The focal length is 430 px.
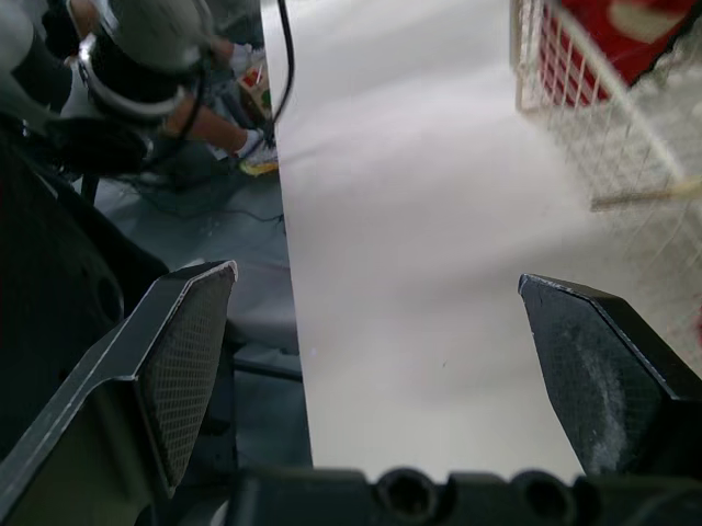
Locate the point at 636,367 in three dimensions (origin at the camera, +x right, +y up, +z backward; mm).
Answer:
(43, -16, -64)

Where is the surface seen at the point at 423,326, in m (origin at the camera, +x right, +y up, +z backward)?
(0.039, -0.034, -0.231)

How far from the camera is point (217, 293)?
91 mm

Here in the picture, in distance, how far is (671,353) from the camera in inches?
2.56

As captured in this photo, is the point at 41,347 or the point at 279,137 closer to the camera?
the point at 41,347

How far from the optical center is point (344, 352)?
9.51 inches

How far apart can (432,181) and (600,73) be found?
0.350ft

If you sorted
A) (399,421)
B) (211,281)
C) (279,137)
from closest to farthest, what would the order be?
(211,281) < (399,421) < (279,137)

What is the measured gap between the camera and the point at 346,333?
0.247 meters

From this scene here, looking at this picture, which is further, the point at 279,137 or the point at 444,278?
the point at 279,137

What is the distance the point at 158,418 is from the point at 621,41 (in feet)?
0.830

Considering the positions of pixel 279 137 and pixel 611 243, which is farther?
pixel 279 137

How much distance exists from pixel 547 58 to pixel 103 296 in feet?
1.006

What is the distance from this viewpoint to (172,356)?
0.069 m

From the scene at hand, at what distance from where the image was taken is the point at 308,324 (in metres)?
0.259

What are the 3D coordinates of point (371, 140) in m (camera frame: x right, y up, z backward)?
(0.014, 0.087, -0.311)

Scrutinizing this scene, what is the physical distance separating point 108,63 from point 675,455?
0.314 m

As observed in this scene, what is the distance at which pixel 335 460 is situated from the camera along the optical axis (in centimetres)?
21.7

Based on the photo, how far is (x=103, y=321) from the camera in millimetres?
267

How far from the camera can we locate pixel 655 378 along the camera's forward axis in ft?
0.201

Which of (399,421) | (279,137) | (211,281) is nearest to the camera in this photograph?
(211,281)

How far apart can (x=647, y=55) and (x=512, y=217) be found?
3.96 inches

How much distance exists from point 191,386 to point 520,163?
9.28 inches
